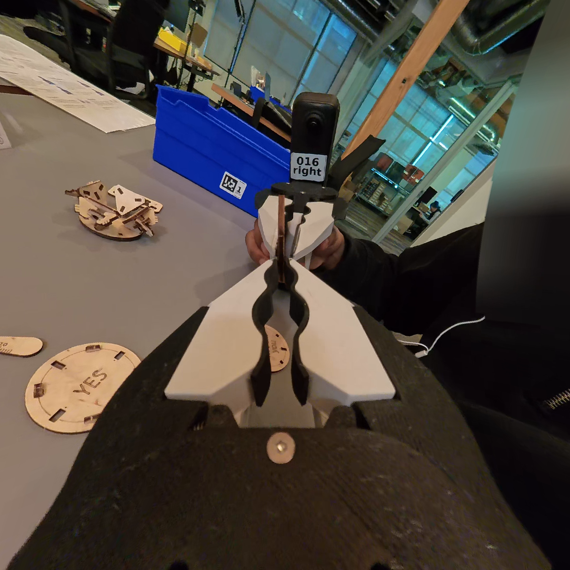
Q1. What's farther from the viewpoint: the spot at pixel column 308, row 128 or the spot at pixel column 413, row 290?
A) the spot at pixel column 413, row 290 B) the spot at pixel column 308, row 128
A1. A)

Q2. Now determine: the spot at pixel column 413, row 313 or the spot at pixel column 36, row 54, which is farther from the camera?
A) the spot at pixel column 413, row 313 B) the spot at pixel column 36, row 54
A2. B)

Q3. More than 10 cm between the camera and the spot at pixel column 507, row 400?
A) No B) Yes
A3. B)

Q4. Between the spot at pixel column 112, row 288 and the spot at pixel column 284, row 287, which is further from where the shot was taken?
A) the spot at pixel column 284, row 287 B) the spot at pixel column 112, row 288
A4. A)

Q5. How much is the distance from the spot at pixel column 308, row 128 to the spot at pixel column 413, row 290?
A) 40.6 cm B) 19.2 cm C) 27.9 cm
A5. C)

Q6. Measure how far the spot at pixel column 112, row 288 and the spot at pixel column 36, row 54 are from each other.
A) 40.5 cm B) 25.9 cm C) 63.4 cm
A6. C)

